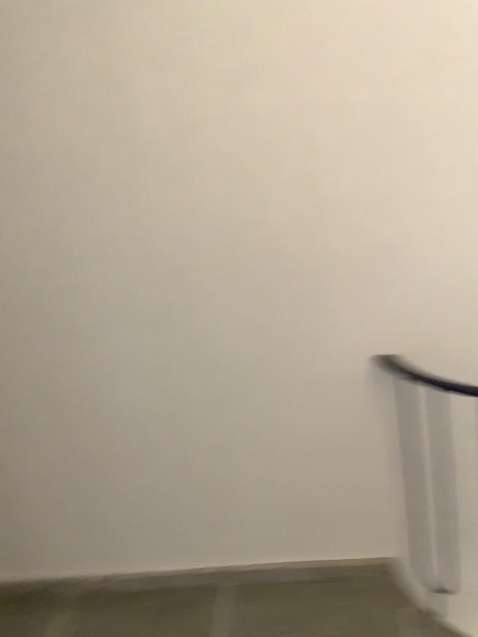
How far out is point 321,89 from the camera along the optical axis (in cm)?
172

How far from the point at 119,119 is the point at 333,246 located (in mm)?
852

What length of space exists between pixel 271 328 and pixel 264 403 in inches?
11.7

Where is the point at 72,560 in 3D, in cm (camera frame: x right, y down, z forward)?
(-71, 107, 228)

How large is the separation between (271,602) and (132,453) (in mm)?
791

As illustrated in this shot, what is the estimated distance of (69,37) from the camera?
176 cm

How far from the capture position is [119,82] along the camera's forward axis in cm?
178

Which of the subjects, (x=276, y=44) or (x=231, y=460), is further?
(x=231, y=460)

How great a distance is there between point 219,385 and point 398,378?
664 millimetres

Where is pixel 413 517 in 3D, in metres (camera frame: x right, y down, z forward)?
(0.69, 0.81, 2.08)

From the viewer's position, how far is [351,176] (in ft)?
5.86

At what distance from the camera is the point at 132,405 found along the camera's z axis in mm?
2076

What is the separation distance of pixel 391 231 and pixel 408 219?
70 millimetres

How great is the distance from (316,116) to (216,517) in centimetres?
158

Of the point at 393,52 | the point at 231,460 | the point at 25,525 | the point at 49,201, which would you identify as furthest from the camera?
the point at 25,525

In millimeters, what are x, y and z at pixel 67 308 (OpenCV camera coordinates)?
(-641, -11, 1998)

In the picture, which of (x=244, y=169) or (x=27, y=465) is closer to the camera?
(x=244, y=169)

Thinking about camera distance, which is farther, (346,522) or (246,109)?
(346,522)

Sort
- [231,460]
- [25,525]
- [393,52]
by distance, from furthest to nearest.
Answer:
[25,525] → [231,460] → [393,52]

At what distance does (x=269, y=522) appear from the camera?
2152 mm

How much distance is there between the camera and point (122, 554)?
2256mm

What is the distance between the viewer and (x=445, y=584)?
212 centimetres

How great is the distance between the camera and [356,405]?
1989 mm
